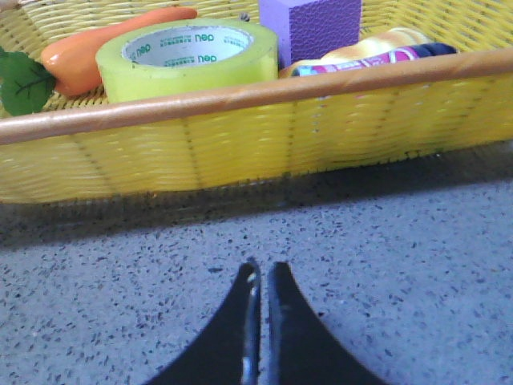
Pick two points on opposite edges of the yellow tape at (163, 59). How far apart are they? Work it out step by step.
True span: about 10.7 cm
Edge pixels: (99, 68), (277, 42)
Span in the image = sqrt((277 - 99)^2 + (68 - 42)^2) = 180 px
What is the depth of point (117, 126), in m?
0.151
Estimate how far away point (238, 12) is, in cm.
38.3
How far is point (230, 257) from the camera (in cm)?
18.1
